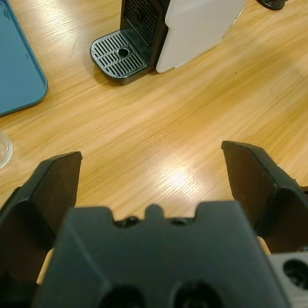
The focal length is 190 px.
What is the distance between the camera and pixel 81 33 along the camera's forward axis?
35.7cm

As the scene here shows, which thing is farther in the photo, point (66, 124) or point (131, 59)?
point (131, 59)

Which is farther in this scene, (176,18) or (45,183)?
(176,18)

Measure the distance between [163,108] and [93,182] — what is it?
183 mm

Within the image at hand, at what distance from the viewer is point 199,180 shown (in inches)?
13.10

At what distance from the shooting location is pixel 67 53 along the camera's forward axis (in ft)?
1.11

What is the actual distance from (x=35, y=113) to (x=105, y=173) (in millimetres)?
143

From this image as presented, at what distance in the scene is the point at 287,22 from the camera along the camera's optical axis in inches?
21.09

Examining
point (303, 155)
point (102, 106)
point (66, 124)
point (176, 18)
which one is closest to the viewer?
point (176, 18)

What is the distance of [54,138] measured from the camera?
290 millimetres

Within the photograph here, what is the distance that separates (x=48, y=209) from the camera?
3.13 inches

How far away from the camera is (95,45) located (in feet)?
1.08

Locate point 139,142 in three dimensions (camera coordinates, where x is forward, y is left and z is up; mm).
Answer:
(325, 25, 20)

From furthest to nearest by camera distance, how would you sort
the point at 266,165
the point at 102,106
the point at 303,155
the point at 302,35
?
the point at 302,35
the point at 303,155
the point at 102,106
the point at 266,165

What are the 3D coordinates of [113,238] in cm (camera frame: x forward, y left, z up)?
(4.8, 1.0, -2.2)

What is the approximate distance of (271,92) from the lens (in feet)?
1.45

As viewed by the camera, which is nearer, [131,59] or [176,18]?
[176,18]

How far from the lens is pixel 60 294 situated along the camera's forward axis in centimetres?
3.7

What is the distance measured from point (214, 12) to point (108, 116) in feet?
0.76

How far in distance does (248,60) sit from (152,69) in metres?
0.24

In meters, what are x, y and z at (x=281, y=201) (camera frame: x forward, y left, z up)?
(0.074, -0.050, -0.018)

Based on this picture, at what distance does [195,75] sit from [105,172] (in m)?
0.27

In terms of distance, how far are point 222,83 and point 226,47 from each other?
0.10m
